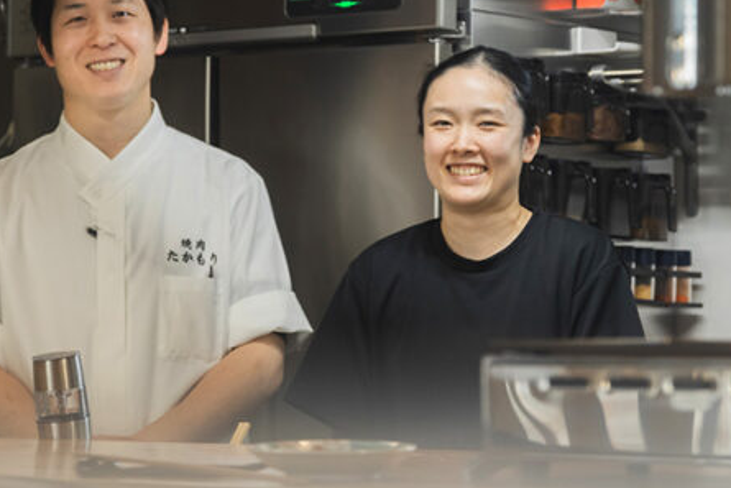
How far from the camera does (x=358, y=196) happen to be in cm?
394

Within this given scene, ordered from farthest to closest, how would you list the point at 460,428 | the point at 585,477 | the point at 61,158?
the point at 61,158 → the point at 460,428 → the point at 585,477

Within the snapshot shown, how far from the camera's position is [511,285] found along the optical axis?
2.85m

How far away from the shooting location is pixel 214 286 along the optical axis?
10.7ft

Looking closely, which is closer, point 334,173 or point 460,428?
point 460,428

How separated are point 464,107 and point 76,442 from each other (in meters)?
1.31

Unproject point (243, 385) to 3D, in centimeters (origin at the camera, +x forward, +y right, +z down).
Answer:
(309, -22, 25)

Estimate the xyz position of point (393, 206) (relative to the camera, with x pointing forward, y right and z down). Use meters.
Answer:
(3.89, 0.06, -0.09)

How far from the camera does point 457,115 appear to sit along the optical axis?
2.92 meters

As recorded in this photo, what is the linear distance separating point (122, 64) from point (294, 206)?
34.6 inches

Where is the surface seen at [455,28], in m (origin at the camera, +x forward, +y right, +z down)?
(3.78, 0.20, -0.47)

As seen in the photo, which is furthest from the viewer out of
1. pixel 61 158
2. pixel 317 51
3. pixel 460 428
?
pixel 317 51

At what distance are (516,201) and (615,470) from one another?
1762mm

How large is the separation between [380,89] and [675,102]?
80 centimetres

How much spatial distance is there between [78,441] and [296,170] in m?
2.23

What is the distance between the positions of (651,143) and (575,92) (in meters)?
0.34

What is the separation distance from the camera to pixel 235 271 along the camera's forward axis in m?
3.26

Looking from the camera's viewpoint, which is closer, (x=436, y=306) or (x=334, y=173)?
(x=436, y=306)

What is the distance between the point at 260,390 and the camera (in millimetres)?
3124

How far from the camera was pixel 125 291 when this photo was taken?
10.7 feet

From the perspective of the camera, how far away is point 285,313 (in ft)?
10.5

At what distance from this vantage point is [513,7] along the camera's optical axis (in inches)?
152

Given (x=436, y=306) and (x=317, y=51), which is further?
(x=317, y=51)
